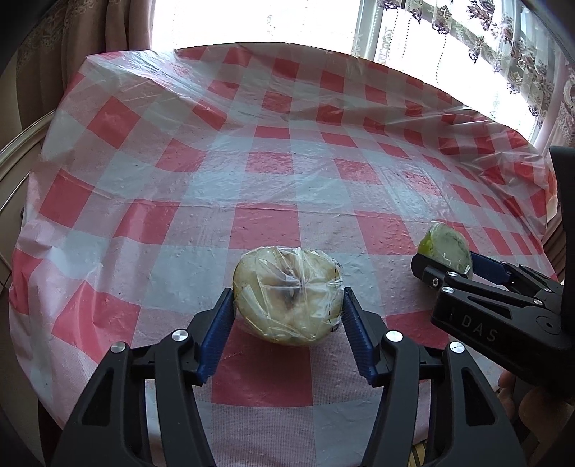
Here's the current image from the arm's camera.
viewer distance to pixel [232, 355] ... 11.5 cm
pixel [119, 254] depth value ... 14.2 cm
pixel [293, 329]/pixel [389, 283] farther from lens ... Pixel [389, 283]
depth to pixel [439, 143] ... 44.5 cm
estimated depth of pixel [199, 118] ... 27.7 cm
depth of pixel [345, 207] ... 21.8 cm
